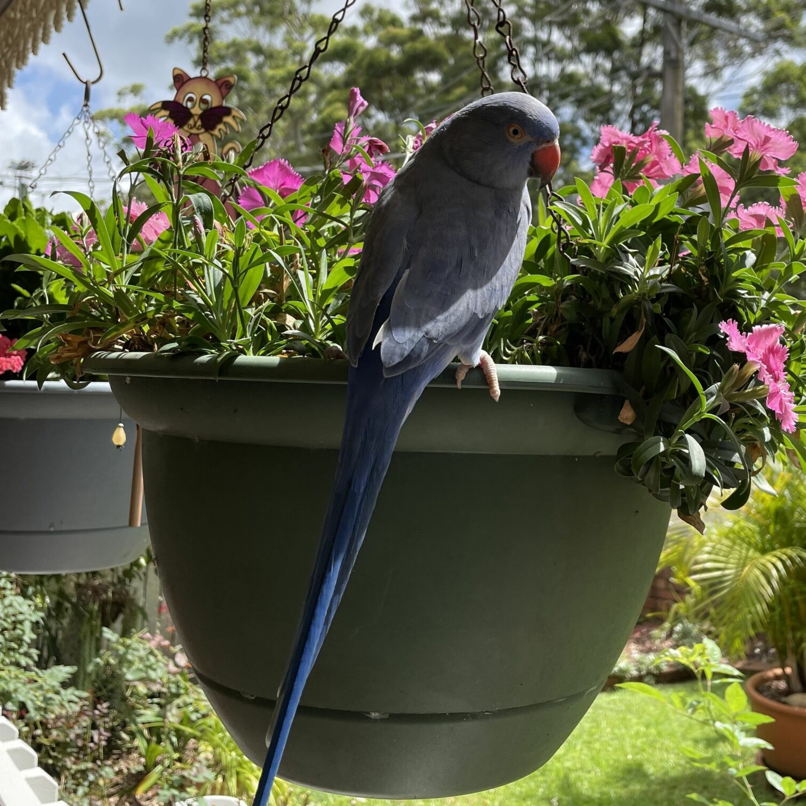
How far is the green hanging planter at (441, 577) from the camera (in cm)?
49.3
